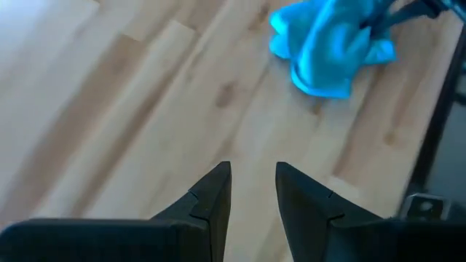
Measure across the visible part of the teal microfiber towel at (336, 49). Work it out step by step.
Actual span ≈ 15.9 cm
Endpoints: (270, 49), (395, 49)
Span in the image = 395 - 270 = 125 px
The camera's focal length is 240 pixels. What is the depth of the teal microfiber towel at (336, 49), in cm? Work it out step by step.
Depth = focal length * actual span / span in the image = 240 * 15.9 / 125 = 30.5 cm
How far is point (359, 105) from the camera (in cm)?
30.6
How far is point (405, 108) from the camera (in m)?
0.31
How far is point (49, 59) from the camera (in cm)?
26.9
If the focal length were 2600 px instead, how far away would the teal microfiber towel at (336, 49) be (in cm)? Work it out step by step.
Depth = focal length * actual span / span in the image = 2600 * 15.9 / 125 = 330.7 cm
